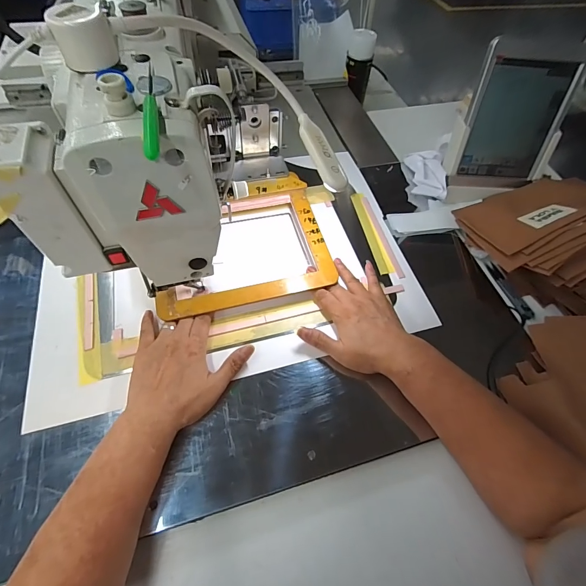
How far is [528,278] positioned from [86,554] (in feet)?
2.00

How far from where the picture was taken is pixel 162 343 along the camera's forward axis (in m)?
0.40

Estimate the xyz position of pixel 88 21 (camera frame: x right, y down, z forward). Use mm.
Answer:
(-151, -201, 248)

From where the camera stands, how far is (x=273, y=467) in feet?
1.20

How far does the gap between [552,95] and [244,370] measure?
1.945 feet

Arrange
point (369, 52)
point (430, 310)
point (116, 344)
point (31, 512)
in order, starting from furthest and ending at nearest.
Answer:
point (369, 52), point (430, 310), point (116, 344), point (31, 512)

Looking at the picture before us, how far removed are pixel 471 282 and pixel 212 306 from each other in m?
0.41

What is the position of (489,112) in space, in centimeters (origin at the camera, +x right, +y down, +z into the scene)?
(32.1, -29.5, 53.6)

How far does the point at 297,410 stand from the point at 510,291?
0.38m

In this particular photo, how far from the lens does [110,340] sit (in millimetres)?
424

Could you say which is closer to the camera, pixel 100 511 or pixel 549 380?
pixel 100 511

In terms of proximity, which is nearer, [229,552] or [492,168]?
[229,552]

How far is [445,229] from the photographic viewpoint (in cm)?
56.0

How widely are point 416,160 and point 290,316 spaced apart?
38.1 centimetres

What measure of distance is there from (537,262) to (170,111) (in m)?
0.47

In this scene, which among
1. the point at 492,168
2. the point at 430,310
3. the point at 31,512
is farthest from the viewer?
the point at 492,168

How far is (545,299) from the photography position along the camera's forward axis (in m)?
0.49

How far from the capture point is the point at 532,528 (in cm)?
29.6

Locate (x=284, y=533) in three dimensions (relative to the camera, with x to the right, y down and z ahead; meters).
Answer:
(-0.008, 0.237, 0.344)

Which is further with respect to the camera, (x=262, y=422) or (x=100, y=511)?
(x=262, y=422)

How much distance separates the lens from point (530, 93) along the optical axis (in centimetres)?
49.2

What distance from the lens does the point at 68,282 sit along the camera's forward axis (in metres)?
0.46

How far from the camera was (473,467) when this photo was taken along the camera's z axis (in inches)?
13.26
